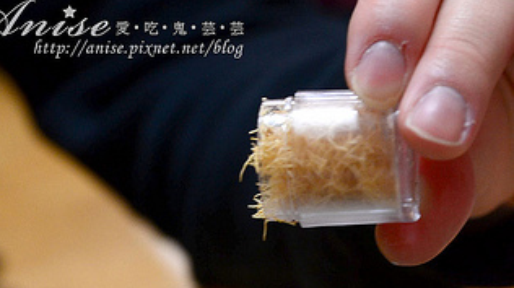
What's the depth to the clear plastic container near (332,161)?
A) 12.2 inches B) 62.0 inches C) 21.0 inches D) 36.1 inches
A
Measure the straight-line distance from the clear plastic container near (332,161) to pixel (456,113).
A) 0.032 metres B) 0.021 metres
A
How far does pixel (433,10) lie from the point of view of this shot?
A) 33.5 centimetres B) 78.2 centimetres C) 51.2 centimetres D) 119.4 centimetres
A
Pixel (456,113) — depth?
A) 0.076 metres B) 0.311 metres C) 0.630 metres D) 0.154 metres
B
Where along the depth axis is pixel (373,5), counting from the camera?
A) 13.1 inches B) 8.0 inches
A
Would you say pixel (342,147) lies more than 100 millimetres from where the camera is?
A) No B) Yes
B
